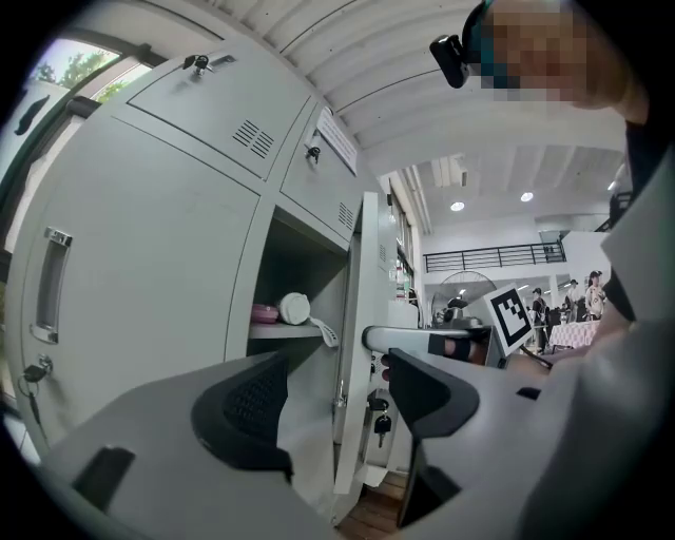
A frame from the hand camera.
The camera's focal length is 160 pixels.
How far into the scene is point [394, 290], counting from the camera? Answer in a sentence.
Point [394, 290] is at a depth of 76.9 cm.

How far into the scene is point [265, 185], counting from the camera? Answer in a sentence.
Point [265, 185] is at a depth of 23.7 cm.

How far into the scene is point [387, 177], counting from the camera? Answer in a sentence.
Point [387, 177] is at a depth of 266.9 cm.

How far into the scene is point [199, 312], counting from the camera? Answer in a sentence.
Point [199, 312] is at a depth of 15.1 cm.

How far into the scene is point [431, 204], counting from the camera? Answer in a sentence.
Point [431, 204] is at a depth of 497.7 cm.

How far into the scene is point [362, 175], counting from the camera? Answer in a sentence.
Point [362, 175] is at a depth of 57.0 cm.

